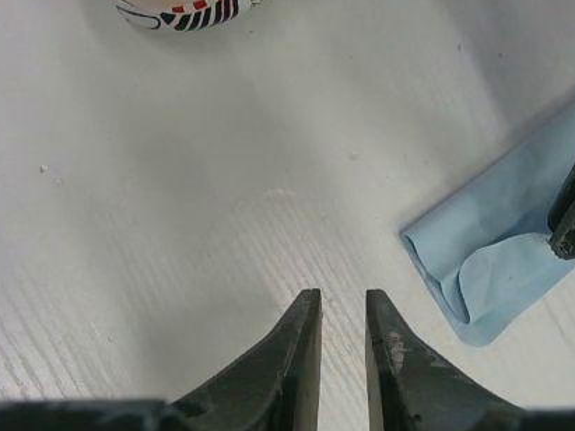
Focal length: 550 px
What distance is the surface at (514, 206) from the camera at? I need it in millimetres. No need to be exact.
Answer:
Around 222 mm.
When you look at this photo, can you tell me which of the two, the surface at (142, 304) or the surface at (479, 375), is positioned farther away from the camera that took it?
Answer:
The surface at (479, 375).
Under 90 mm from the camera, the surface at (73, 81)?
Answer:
No.
